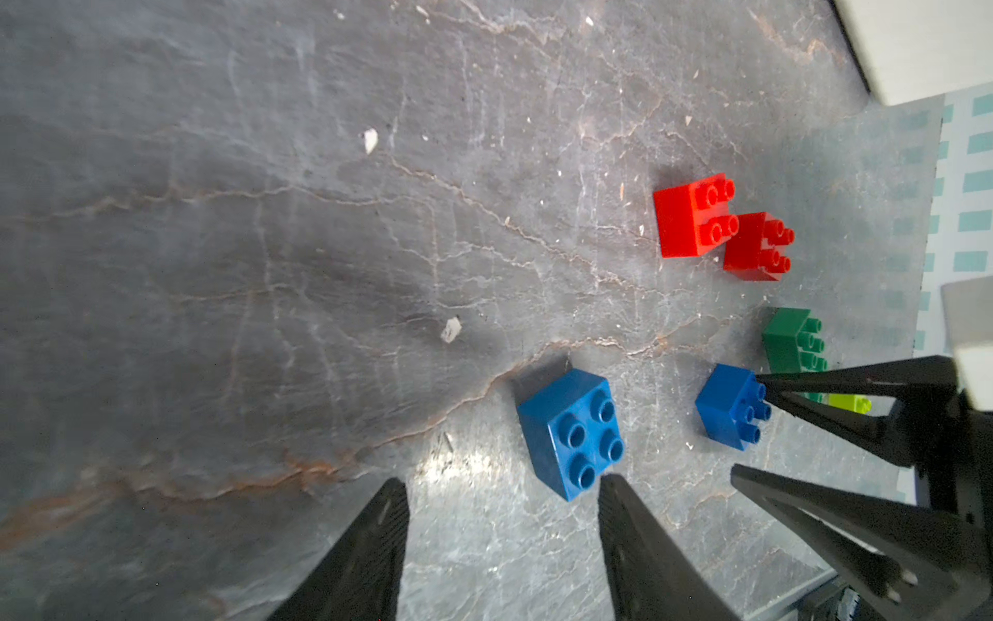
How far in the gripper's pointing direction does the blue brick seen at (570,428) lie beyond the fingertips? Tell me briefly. Around 0.025 meters forward.
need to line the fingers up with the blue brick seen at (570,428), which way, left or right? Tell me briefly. Looks like right.
